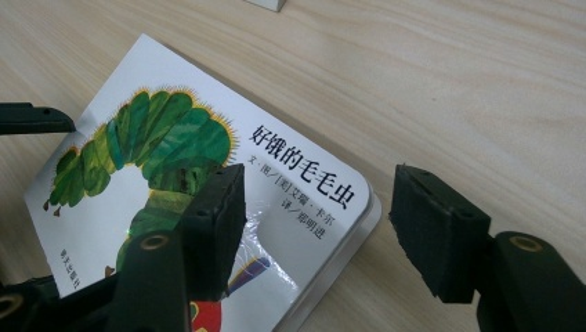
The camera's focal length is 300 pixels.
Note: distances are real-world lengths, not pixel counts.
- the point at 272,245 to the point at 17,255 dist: 19 centimetres.
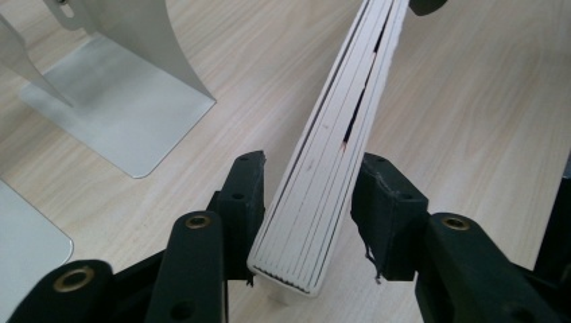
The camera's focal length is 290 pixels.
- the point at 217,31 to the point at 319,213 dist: 23 centimetres.
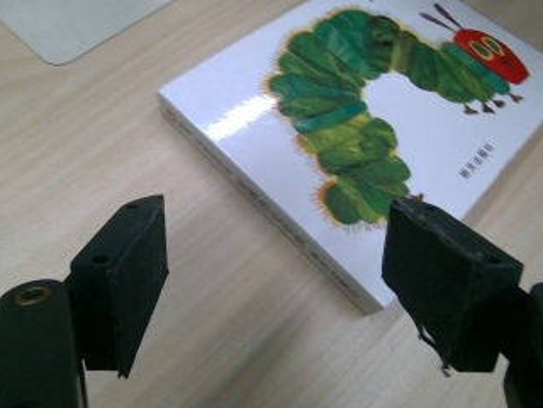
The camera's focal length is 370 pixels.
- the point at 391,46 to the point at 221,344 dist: 16 centimetres.
